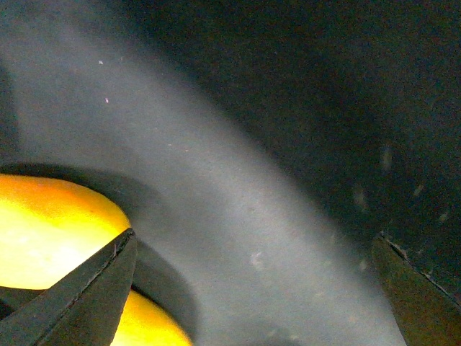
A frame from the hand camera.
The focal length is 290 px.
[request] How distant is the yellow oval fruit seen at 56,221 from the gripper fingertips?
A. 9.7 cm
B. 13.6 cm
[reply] A
